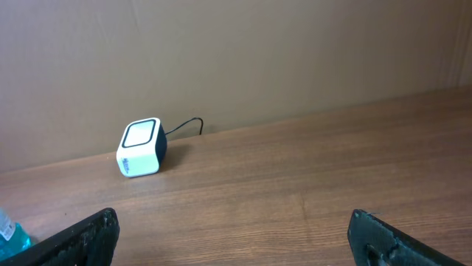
Query: The gripper is over the white barcode scanner and must go to the small blue bottle at pixel column 15, row 240. Which way across the image should it move, right or left?
Result: left
Query: Seen from the camera, does reaching the small blue bottle at pixel column 15, row 240 from its left put the hand between the white barcode scanner and the small blue bottle at pixel column 15, row 240?
Result: no
